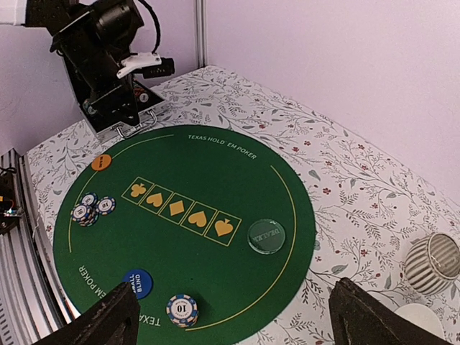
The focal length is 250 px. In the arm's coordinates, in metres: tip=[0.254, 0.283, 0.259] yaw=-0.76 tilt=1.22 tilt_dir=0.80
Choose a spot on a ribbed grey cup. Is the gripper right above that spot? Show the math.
Ribbed grey cup: pixel (432, 279)
Spot straight below the gripper: (231, 342)
Error right in the image: about 0.303 m
Error up in the image: about 0.031 m
Image right, in the arm's axes = (cos(yaw), sin(yaw)) = (cos(-0.76), sin(-0.76)) = (0.725, -0.689)
Image up, in the arm's axes = (-sin(yaw), cos(yaw)) = (0.689, 0.725)
Move = error right * image right + error up * image up = 0.303 * (0.725, -0.689) + 0.031 * (0.689, 0.725) = (0.241, -0.186) m
Goal = tip + move = (0.254, 0.283) + (0.241, -0.186) = (0.495, 0.097) m
Length of the move = sqrt(0.241^2 + (-0.186)^2) = 0.304 m
Lined up (within 0.02 m)? 0.304 >= 0.02, so no
